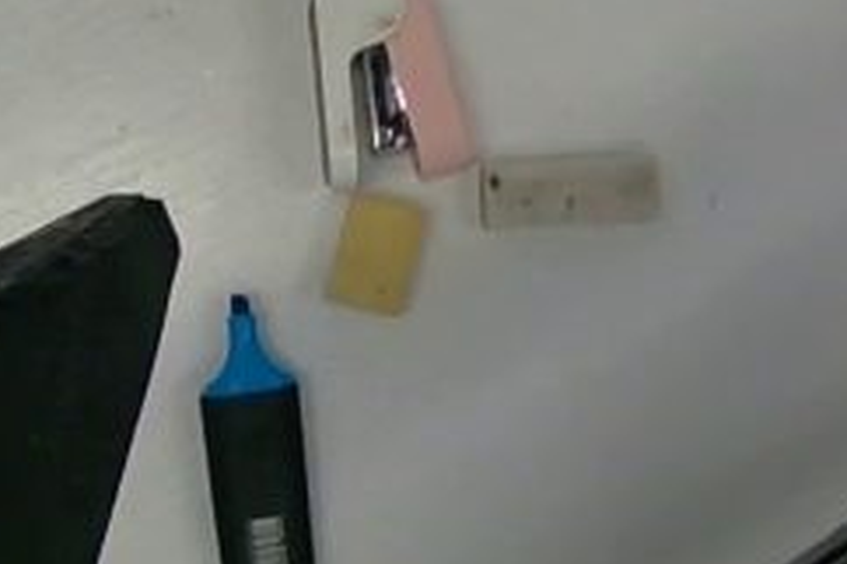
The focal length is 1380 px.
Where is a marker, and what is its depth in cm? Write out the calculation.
Pixel: (250, 404)
Endpoints: (211, 480), (305, 469)
Span in the image = √((305 - 211)² + (480 - 469)²) = 95 px
Real span ≈ 2.6 cm
Distance from the camera = focal length × real span / span in the image = 1380 × 2.6 / 95 = 37.8 cm
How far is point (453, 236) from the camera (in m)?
0.416
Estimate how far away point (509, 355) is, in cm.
41.5
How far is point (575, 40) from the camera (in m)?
0.432
